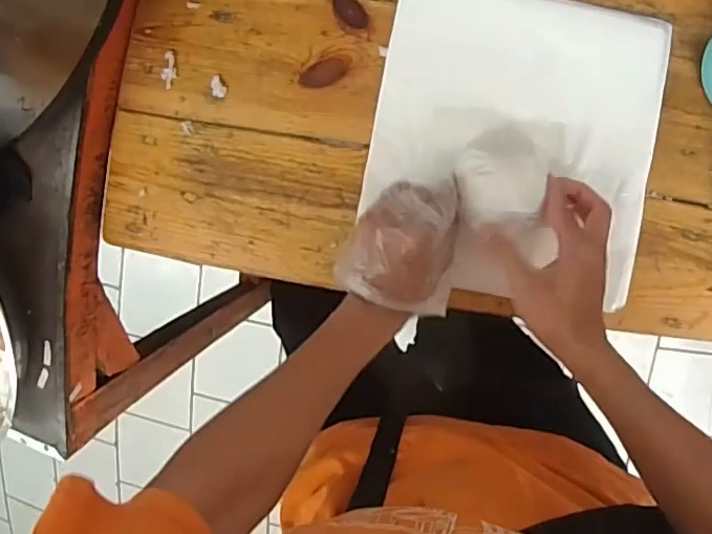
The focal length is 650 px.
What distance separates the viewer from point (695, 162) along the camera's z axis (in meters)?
0.549

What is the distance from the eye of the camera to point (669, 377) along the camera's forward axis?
4.341ft

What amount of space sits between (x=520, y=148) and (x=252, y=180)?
0.806ft

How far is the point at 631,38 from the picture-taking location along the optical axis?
0.524m

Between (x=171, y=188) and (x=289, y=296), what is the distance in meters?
0.580

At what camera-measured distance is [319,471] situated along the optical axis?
1.831 ft

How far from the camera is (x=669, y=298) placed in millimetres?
566

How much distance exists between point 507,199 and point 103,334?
1.476 feet

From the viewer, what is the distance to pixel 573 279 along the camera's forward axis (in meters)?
0.459

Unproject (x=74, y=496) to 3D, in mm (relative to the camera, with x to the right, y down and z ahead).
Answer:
(-180, 141, 355)

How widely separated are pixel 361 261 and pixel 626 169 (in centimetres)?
26.3

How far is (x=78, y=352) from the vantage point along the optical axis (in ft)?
2.009

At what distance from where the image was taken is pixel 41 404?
1.943 ft

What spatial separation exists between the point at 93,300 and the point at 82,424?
133mm

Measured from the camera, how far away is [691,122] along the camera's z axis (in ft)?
1.779

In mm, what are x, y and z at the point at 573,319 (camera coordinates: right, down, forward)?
(158, 40, 453)

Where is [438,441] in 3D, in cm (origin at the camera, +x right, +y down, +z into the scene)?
(6.8, 15.3, 55.0)
